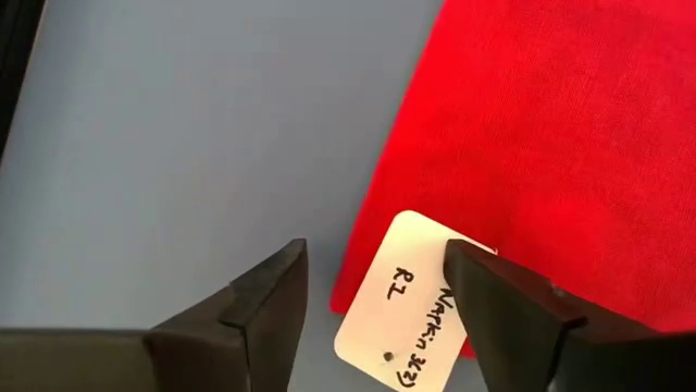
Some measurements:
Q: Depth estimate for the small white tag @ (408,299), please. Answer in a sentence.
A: Seen from the camera, the small white tag @ (408,299) lies at a depth of 11.1 cm.
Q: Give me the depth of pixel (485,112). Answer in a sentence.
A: Pixel (485,112) appears at a camera distance of 11.2 cm.
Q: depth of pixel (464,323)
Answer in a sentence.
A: Looking through the camera, pixel (464,323) is about 10.2 cm away.
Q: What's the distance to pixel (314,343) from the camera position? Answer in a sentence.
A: The depth of pixel (314,343) is 11.4 cm.
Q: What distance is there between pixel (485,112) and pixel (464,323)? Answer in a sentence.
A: Going straight from pixel (485,112) to pixel (464,323) covers 6.6 cm.
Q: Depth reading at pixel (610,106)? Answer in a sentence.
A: In camera coordinates, pixel (610,106) has a depth of 10.8 cm.
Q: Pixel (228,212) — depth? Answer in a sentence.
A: Pixel (228,212) has a depth from the camera of 11.7 cm.
